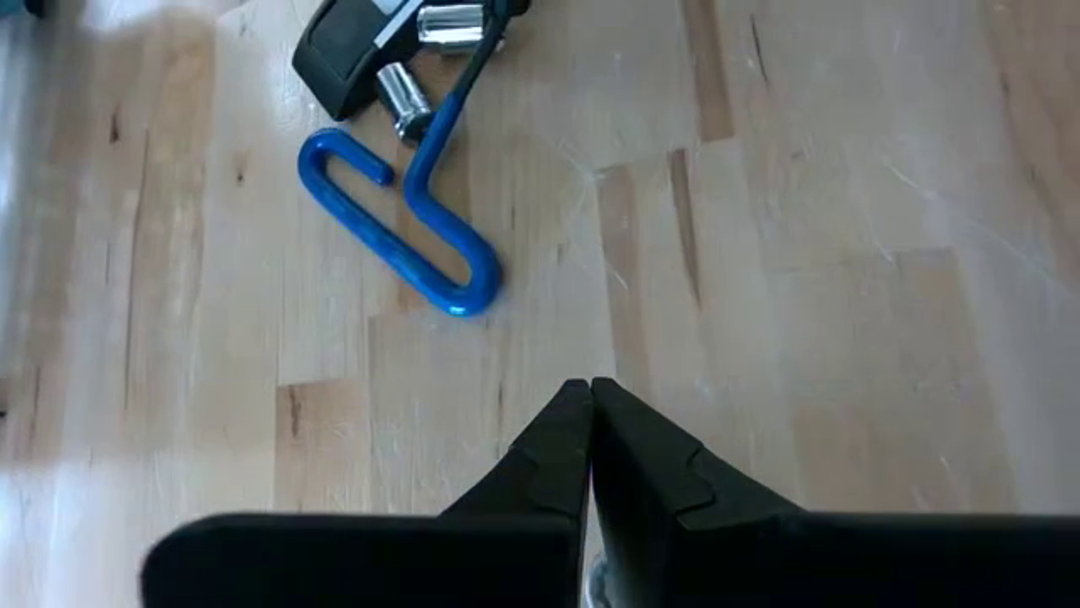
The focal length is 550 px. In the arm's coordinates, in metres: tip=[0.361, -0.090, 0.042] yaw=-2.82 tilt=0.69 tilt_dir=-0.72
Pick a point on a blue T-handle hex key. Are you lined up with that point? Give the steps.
Blue T-handle hex key: at (466, 298)
Spot straight below the gripper: (647, 413)
Gap right in the picture ≈ -0.055 m
Gap up in the picture ≈ 0.037 m
Picture right, in the arm's axes = (cos(yaw), sin(yaw)) = (cos(-2.82), sin(-2.82)) = (-0.949, -0.316)
Picture up, in the arm's axes = (-sin(yaw), cos(yaw)) = (0.316, -0.949)
Move = gap right × picture right + gap up × picture up = -0.055 × (-0.949, -0.316) + 0.037 × (0.316, -0.949) = (0.064, -0.018) m
Target = tip + move = (0.361, -0.090) + (0.064, -0.018) = (0.425, -0.108) m
Distance to move = √(0.064² + (-0.018)²) = 0.066 m
Lined up (within 0.02 m)? 0.066 ≥ 0.02, so no
